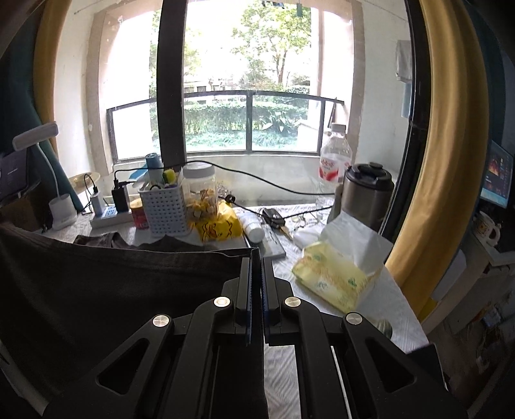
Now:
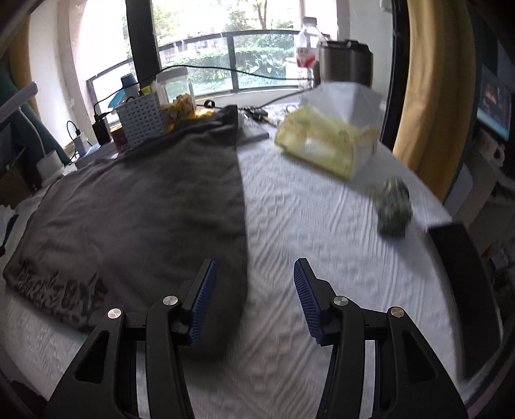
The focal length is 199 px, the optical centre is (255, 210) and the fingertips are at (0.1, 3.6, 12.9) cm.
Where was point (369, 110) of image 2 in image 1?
[378, 254]
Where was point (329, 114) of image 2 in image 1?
[343, 255]
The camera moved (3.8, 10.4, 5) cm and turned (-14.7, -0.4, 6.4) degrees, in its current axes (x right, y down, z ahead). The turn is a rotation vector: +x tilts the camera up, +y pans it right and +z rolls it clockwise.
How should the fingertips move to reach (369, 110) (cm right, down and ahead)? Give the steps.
In image 1: (378, 254)
Lens distortion: too large to triangulate
Depth by eye ≈ 18.6 cm
Right of the camera ≈ 13.6 cm
Down from the camera ≈ -11.9 cm
From the fingertips = (right, down, depth) - fingertips = (13.6, -11.9, 18.6) - (0.1, 3.6, 12.9) = (13.5, -15.5, 5.7) cm
Between the fingers? no
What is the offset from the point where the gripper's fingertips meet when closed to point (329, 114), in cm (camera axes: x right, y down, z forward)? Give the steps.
In image 1: (343, 255)
Lens distortion: too large to triangulate
Depth by eye ≈ 21.6 cm
Right of the camera ≈ 9.3 cm
Down from the camera ≈ -11.9 cm
From the fingertips = (right, down, depth) - fingertips = (9.3, -11.9, 21.6) - (0.1, 3.6, 12.9) = (9.2, -15.5, 8.7) cm
Between the fingers? no
